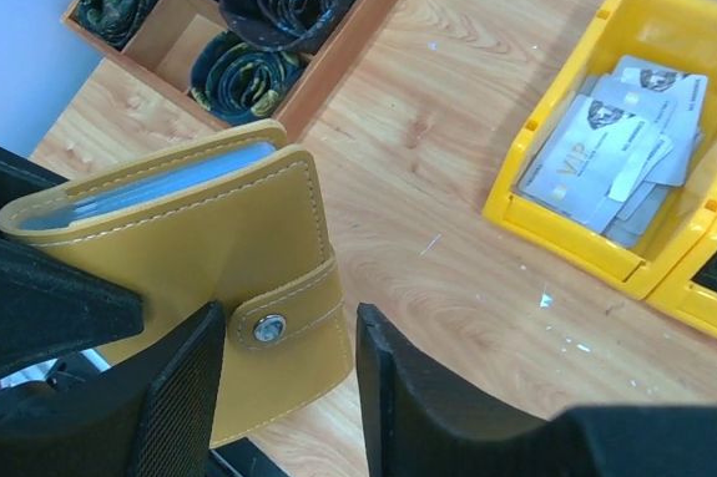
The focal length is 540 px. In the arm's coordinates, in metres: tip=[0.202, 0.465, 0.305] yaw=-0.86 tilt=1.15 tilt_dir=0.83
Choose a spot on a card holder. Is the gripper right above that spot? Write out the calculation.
Card holder: pixel (216, 237)
Where the gripper would land: (290, 317)
Offset right in the image ≈ -0.010 m
Offset up in the image ≈ 0.016 m
Image right, in the arm's axes = (cos(yaw), sin(yaw)) = (cos(-0.86), sin(-0.86)) = (0.652, -0.758)
Image up, in the arm's axes = (-sin(yaw), cos(yaw)) = (0.758, 0.652)
Move = offset right * image right + offset up * image up = -0.010 * (0.652, -0.758) + 0.016 * (0.758, 0.652) = (0.006, 0.018) m
New position = tip + move = (0.202, 0.465) + (0.006, 0.018) = (0.208, 0.483) m
Distance to move = sqrt(0.006^2 + 0.018^2) = 0.019 m
Lined up (within 0.02 m)? 0.019 < 0.02, so yes
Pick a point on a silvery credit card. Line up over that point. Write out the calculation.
Silvery credit card: pixel (597, 137)
Where the gripper would land: (290, 317)
Offset right in the image ≈ 0.150 m
Offset up in the image ≈ 0.157 m
Image right, in the arm's axes = (cos(yaw), sin(yaw)) = (cos(-0.86), sin(-0.86)) = (0.652, -0.758)
Image up, in the arm's axes = (-sin(yaw), cos(yaw)) = (0.758, 0.652)
Move = offset right * image right + offset up * image up = 0.150 * (0.652, -0.758) + 0.157 * (0.758, 0.652) = (0.217, -0.011) m
New position = tip + move = (0.202, 0.465) + (0.217, -0.011) = (0.419, 0.454) m
Distance to move = sqrt(0.217^2 + (-0.011)^2) = 0.217 m
Already lined up (within 0.02 m)? 0.217 >= 0.02, so no
